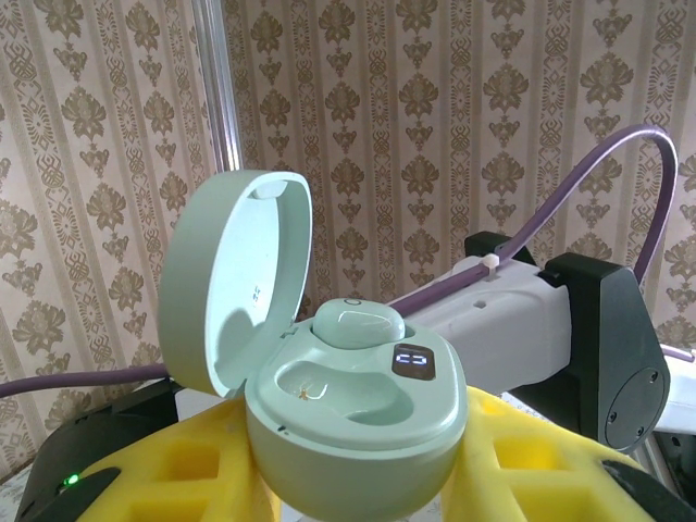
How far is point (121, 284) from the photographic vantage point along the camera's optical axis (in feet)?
2.223

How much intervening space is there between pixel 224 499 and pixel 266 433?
0.42 inches

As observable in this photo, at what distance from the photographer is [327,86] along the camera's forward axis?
77.3cm

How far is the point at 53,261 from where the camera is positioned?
57.5cm

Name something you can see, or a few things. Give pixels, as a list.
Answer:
- open charging case (358,424)

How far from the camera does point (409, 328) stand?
0.330 ft

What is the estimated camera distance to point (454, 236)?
772mm

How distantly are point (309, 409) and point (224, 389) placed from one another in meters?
0.019

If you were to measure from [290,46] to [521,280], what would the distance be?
2.378 ft

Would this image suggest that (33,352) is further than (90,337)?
No

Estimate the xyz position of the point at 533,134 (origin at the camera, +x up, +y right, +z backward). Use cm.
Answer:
(20.4, 29.2, -67.6)

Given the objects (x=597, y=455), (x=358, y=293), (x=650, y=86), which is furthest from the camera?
(x=358, y=293)

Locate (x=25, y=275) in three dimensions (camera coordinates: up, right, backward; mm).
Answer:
(-18, -423, -544)

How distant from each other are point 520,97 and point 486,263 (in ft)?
1.824

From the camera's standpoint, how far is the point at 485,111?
0.693 metres

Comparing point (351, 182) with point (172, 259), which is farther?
point (351, 182)

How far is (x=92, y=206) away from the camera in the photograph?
625 mm

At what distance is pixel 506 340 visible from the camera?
0.198m
